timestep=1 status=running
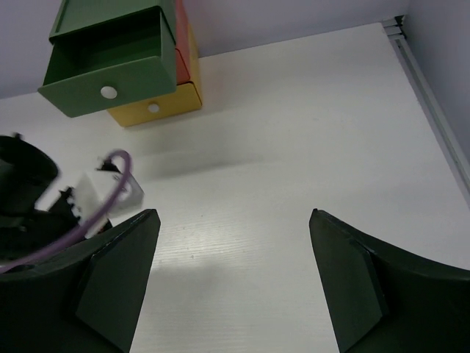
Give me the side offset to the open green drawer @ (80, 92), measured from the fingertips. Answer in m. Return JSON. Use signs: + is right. {"right_m": -0.217}
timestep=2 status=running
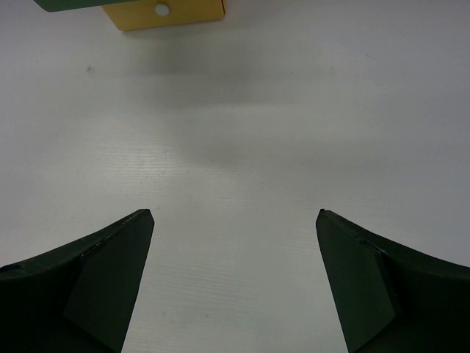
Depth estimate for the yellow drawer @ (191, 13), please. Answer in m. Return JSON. {"result_m": 0.445}
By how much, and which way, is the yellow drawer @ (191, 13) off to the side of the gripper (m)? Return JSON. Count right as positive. {"right_m": -0.067}
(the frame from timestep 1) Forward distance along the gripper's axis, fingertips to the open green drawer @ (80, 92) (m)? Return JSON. {"result_m": 0.272}
